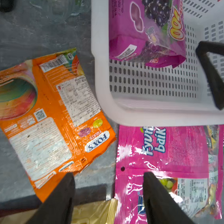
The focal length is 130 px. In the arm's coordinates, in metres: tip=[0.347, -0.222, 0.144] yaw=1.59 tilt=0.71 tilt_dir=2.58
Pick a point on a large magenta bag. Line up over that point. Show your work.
Large magenta bag: at (168, 160)
Where the gripper would land: (75, 149)
Error right in the image ≈ 0.166 m
Error up in the image ≈ -0.033 m
Image right, in the arm's axes = (cos(yaw), sin(yaw)) = (cos(1.59), sin(1.59)) = (-0.019, 1.000)
Image up, in the arm's axes = (-sin(yaw), cos(yaw)) = (-1.000, -0.019)
Move = error right × image right + error up × image up = 0.166 × (-0.019, 1.000) + (-0.033) × (-1.000, -0.019) = (0.030, 0.167) m
Goal = tip + move = (0.347, -0.222) + (0.030, 0.167) = (0.377, -0.055) m
Distance to move = √(0.030² + 0.167²) = 0.170 m
Lined up to begin with (within 0.02 m)? 0.170 ≥ 0.02, so no
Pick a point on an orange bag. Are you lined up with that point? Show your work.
Orange bag: at (47, 120)
Where the gripper would land: (75, 149)
Error right in the image ≈ -0.038 m
Error up in the image ≈ 0.038 m
Image right, in the arm's axes = (cos(yaw), sin(yaw)) = (cos(1.59), sin(1.59)) = (-0.019, 1.000)
Image up, in the arm's axes = (-sin(yaw), cos(yaw)) = (-1.000, -0.019)
Move = error right × image right + error up × image up = -0.038 × (-0.019, 1.000) + 0.038 × (-1.000, -0.019) = (-0.037, -0.039) m
Goal = tip + move = (0.347, -0.222) + (-0.037, -0.039) = (0.310, -0.261) m
Distance to move = √((-0.037)² + (-0.039)²) = 0.054 m
Lined up (within 0.02 m)? 0.054 ≥ 0.02, so no
